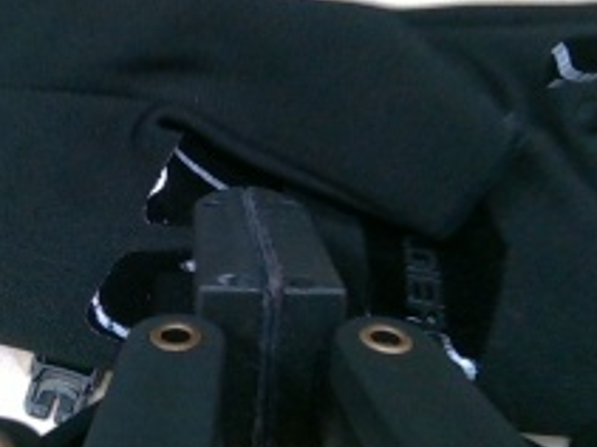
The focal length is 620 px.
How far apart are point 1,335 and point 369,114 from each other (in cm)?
8.9

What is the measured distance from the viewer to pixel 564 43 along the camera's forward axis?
5.91 inches

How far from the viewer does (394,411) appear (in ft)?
0.206

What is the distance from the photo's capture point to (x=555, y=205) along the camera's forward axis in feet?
0.445

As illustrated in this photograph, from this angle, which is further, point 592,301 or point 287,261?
point 592,301

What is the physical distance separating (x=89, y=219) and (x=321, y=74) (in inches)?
2.39

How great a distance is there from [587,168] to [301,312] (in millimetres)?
90

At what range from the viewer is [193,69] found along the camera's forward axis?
0.137m

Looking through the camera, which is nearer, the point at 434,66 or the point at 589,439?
the point at 589,439

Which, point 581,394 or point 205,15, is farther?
point 205,15

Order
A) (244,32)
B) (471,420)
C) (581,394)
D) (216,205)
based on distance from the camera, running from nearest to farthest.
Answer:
(471,420) → (216,205) → (581,394) → (244,32)

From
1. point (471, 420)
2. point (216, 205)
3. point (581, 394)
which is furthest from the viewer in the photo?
point (581, 394)

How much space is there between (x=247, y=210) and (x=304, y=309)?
0.96 inches

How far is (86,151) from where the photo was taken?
12.5 centimetres

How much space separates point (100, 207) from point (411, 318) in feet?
0.211

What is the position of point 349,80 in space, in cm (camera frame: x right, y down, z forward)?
(1.1, -3.2, 14.0)

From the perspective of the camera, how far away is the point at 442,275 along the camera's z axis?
0.128m

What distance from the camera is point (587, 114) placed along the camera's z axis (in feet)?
0.478

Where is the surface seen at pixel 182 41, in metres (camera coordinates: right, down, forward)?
(-0.027, -0.042, 0.138)

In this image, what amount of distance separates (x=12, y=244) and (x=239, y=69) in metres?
0.063

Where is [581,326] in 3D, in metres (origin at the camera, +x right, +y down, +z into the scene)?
(0.050, 0.019, 0.125)

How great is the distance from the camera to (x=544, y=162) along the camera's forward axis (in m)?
0.140

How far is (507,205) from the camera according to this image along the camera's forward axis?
0.135 metres
